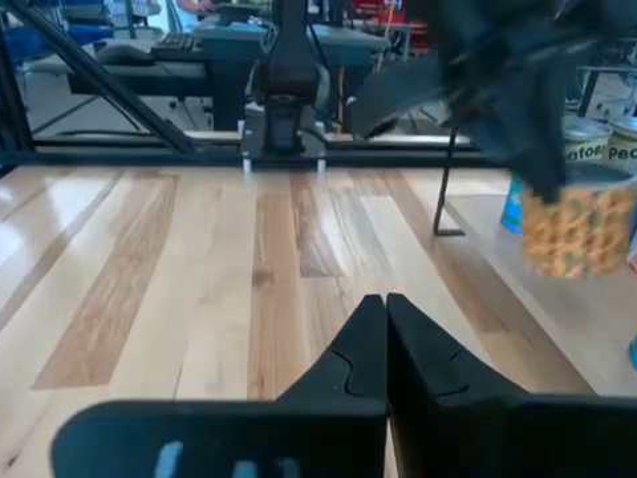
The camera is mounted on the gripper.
Q: At what distance from the camera does the point at <434, 296> appear in millimeters? Just the number.
A: 379
Q: At what distance from the camera does the point at <133, 129> appear in millimeters? Just the number.
A: 686
Q: At what distance from the camera does the point at <434, 422> appear in millimeters? Just the number.
A: 62
Q: At what distance from the camera does the point at <449, 65> appear in millimeters? Just the number.
A: 230
